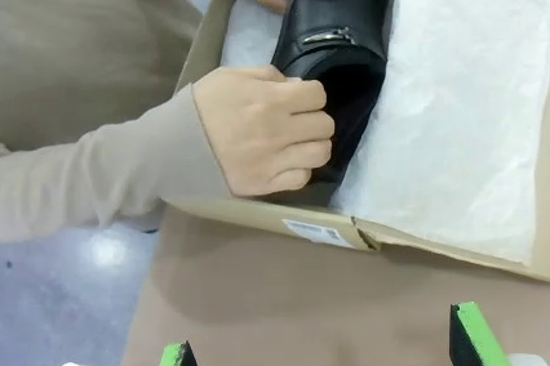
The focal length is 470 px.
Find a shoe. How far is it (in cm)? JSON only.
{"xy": [329, 43], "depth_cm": 36.3}
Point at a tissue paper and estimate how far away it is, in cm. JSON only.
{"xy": [442, 170], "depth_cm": 37.2}
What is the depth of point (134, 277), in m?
1.726
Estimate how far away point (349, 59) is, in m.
0.366
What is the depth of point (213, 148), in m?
0.329
